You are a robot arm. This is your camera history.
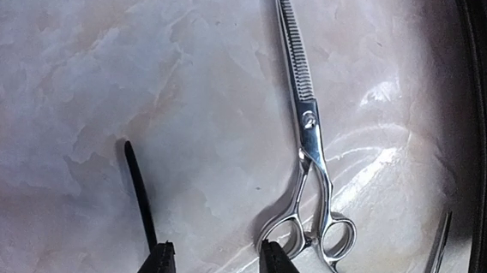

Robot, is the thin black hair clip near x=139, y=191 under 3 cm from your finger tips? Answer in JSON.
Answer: {"answer": false}
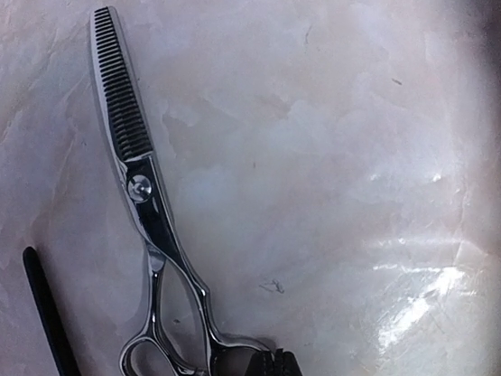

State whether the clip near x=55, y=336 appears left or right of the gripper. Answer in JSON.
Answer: {"answer": "left"}
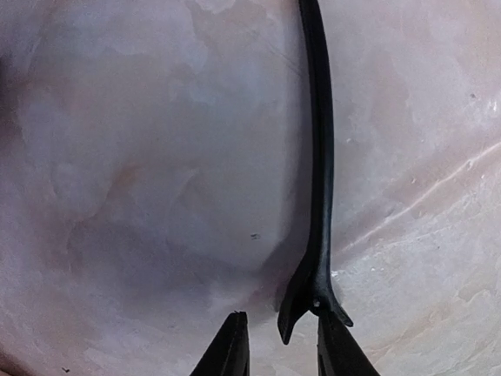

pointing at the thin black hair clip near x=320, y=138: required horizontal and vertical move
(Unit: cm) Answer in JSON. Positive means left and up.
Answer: {"left_cm": -1.1, "up_cm": 5.6}
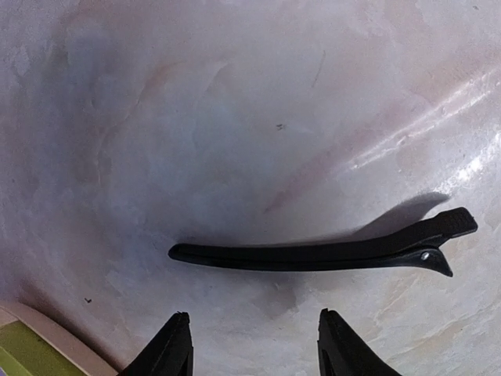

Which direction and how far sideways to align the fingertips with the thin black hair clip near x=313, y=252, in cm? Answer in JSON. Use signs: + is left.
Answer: {"left_cm": -2.2}
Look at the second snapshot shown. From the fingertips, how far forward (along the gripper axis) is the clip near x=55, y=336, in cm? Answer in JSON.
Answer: {"answer_cm": 0.6}
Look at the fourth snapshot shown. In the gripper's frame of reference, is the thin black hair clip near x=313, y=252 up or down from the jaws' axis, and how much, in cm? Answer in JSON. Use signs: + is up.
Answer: {"up_cm": 2.1}
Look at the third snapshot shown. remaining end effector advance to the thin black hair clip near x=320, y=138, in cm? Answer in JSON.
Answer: {"answer_cm": 2.4}
